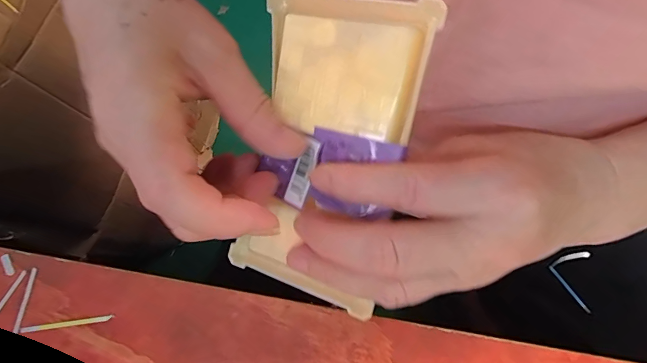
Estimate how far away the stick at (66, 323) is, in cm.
25.2
